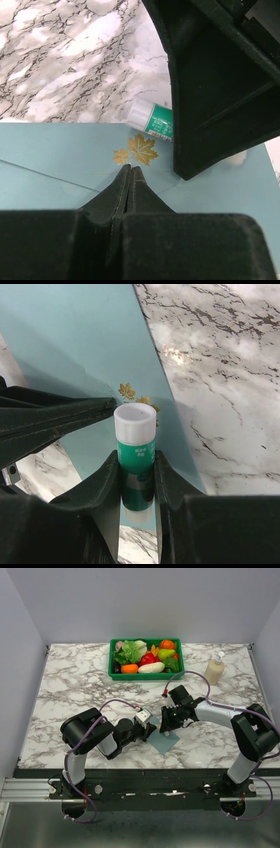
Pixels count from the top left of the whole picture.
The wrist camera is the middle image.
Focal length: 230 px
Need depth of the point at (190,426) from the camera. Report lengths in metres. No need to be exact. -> 0.13m
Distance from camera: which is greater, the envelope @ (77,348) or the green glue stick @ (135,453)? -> The envelope
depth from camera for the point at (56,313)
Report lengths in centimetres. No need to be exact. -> 14cm
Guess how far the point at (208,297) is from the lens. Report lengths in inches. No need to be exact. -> 4in
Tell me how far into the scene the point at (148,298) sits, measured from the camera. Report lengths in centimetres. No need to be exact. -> 11cm
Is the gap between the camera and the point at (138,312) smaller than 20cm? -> Yep
